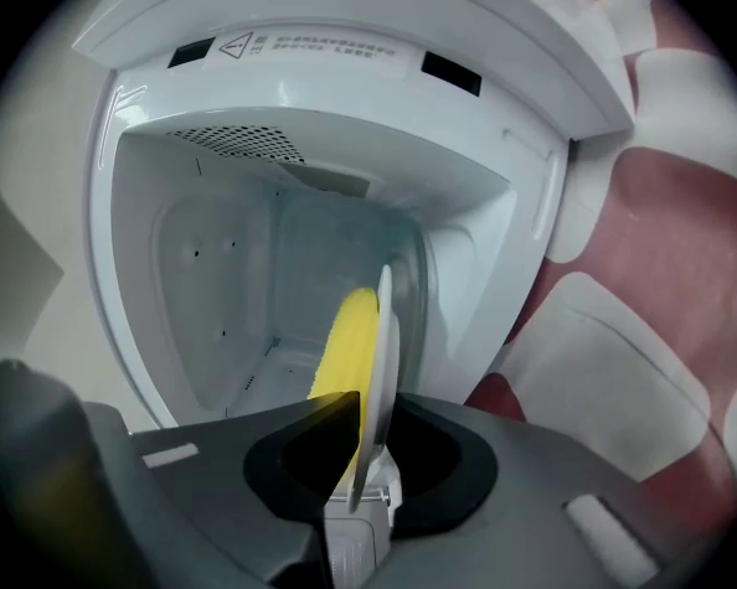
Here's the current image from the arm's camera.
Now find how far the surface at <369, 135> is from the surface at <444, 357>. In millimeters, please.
107 mm
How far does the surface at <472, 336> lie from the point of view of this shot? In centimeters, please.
8.4 cm
